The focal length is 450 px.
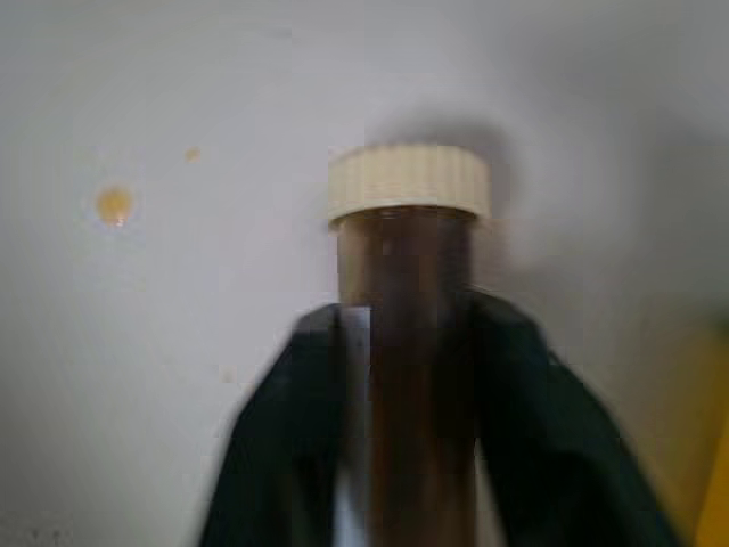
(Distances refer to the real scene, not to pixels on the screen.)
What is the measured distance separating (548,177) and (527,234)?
14mm

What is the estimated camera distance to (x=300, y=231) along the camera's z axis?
114 mm

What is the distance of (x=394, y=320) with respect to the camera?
81 mm

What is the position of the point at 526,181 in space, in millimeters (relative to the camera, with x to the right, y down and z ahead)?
(39, -21, 106)

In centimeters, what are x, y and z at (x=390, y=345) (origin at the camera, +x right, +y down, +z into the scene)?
(0.5, 1.3, 8.1)

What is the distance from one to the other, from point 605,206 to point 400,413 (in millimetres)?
67

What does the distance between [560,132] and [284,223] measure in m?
0.07

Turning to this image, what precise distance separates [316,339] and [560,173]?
0.07 m

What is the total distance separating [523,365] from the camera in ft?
0.23

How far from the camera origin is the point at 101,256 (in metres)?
0.12

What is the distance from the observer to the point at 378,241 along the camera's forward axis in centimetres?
8.4

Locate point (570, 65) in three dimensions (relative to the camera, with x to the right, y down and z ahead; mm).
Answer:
(49, -49, 107)

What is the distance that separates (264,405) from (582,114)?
0.10 meters

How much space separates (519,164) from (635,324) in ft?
0.14

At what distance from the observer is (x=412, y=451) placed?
0.08m

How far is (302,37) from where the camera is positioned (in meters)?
0.12

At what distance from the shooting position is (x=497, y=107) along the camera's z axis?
109 millimetres

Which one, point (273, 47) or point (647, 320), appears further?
point (273, 47)

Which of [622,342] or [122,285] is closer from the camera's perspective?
[622,342]

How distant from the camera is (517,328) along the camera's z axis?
0.250 feet
